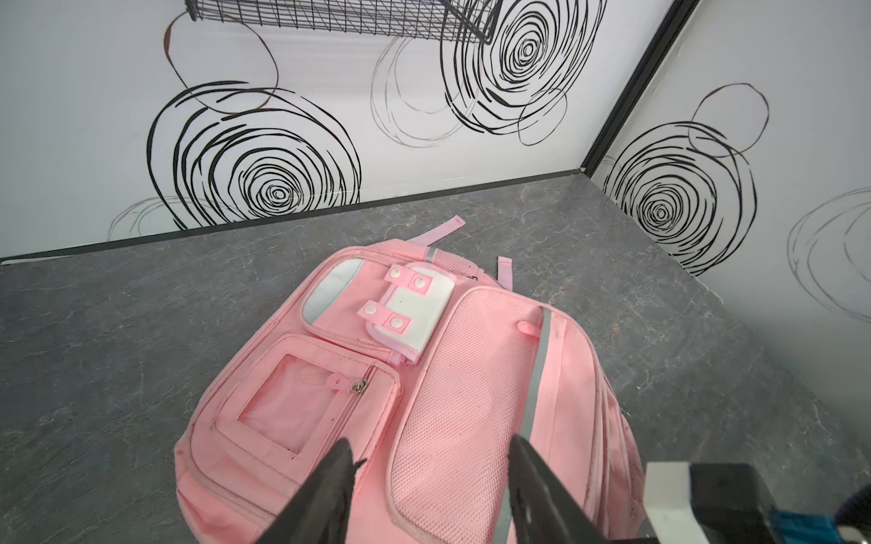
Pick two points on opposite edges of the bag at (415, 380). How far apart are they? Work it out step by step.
True span ≈ 38.2 cm
Edges: (210, 385), (604, 377)
Span in the image = √((604 − 210)² + (385 − 377)²) = 394 px
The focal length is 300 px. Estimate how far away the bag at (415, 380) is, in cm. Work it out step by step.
Depth = focal length × true span / span in the image = 300 × 38.2 / 394 = 29.1 cm
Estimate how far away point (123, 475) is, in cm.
30.5
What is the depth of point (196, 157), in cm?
46.4
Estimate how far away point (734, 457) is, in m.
0.409
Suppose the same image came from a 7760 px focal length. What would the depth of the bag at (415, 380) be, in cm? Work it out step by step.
Depth = focal length × true span / span in the image = 7760 × 38.2 / 394 = 752.4 cm
